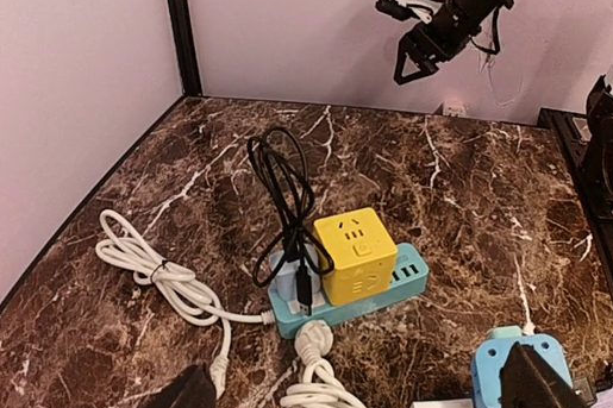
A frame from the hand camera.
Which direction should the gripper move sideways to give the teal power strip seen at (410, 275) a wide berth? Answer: left
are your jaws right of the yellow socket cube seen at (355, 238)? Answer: No.
